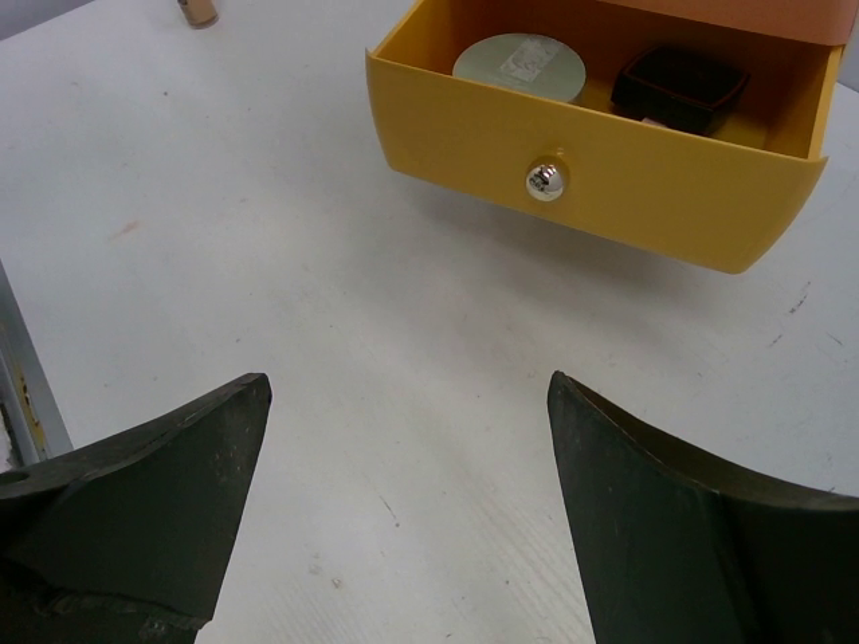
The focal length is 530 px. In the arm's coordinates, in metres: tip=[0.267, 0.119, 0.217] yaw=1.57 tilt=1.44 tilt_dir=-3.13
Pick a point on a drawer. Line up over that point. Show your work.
Drawer: pixel (591, 201)
Spot straight below the gripper: (441, 530)
Gap right in the picture ~ 0.087 m
Gap up in the picture ~ 0.141 m
Picture right, in the arm's axes = (cos(yaw), sin(yaw)) = (cos(1.57), sin(1.57)) = (0.001, 1.000)
Picture up, in the arm's axes = (-sin(yaw), cos(yaw)) = (-1.000, 0.001)
Move = gap right * picture right + gap up * picture up = 0.087 * (0.001, 1.000) + 0.141 * (-1.000, 0.001) = (-0.141, 0.087) m
Target = tip + move = (0.267, 0.119) + (-0.141, 0.087) = (0.126, 0.206) m
Length of the move = sqrt((-0.141)**2 + 0.087**2) = 0.166 m
Lined up before the move (within 0.02 m)? 0.166 >= 0.02, so no
